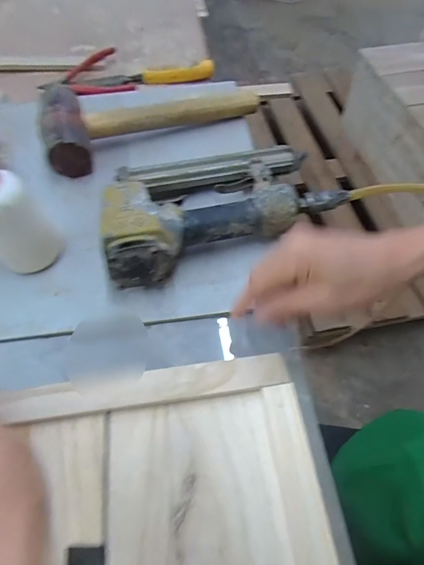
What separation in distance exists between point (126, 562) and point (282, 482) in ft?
0.394

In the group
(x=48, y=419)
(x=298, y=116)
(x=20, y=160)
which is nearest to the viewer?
(x=48, y=419)

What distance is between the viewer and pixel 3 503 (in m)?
0.205

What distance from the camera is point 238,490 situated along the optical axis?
26.9 cm

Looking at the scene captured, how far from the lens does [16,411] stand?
291 millimetres

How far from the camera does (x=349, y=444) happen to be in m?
0.396

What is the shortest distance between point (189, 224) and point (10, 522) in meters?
0.257

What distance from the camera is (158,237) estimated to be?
32.6 cm

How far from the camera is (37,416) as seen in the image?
29.0 centimetres

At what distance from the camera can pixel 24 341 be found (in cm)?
34.2

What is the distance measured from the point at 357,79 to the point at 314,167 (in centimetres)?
26.9

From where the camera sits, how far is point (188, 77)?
0.571m

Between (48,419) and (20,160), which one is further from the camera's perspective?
(20,160)

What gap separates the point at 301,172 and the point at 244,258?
918 mm

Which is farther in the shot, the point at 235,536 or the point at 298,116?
the point at 298,116

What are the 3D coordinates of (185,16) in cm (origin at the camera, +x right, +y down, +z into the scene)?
(-5.0, -50.1, 68.0)

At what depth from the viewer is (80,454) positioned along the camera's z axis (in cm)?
27.9

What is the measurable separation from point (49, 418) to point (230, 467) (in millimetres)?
148

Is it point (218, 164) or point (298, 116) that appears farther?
point (298, 116)

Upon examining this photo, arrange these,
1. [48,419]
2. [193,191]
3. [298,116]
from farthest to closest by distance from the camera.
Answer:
[298,116], [193,191], [48,419]

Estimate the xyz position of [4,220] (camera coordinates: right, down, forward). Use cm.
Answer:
(-18.3, -5.5, 32.0)

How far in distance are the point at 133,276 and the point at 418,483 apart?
1.111 feet

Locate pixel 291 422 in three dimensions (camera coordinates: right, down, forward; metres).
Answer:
(0.063, 0.111, 0.287)
